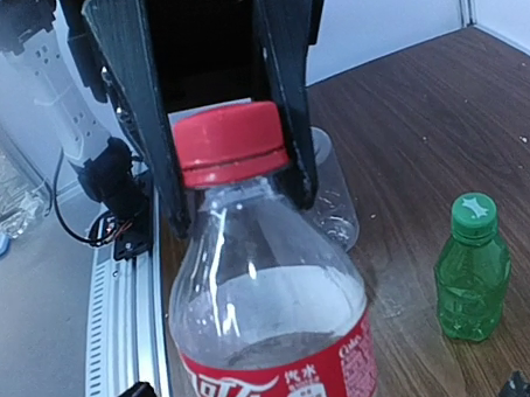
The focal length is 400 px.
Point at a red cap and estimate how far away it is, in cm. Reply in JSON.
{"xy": [228, 144], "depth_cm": 9.2}
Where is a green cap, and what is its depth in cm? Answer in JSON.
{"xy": [474, 210], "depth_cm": 23.8}
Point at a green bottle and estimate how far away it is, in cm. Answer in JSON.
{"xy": [472, 271], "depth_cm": 25.9}
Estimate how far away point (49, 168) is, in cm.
70.4
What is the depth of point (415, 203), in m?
0.47
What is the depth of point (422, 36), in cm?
80.2
